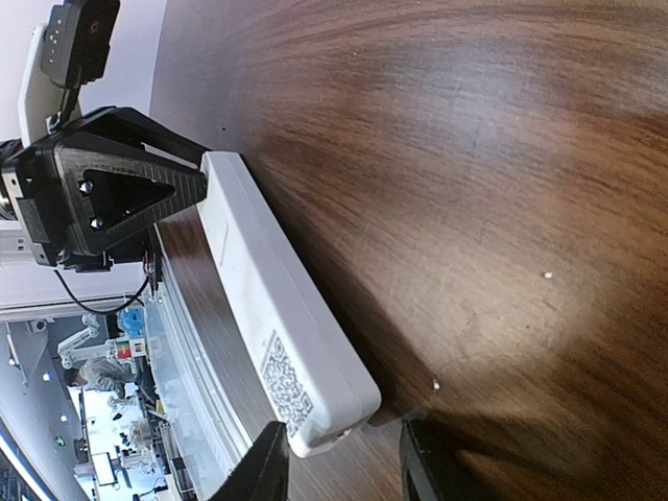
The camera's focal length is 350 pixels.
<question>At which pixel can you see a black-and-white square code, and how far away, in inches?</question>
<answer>(284,378), 4in</answer>
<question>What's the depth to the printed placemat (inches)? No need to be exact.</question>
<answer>Not in frame</answer>
